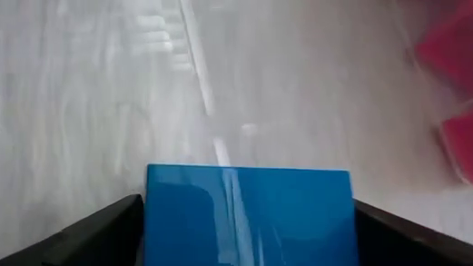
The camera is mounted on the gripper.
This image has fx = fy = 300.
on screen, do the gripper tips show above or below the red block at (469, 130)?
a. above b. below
b.
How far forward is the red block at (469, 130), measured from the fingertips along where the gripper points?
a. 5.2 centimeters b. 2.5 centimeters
b.
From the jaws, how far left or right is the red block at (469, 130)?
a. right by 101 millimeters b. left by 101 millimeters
a.
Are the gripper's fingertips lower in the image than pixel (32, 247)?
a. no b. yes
a.
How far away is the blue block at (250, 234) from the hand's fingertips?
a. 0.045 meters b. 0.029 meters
b.
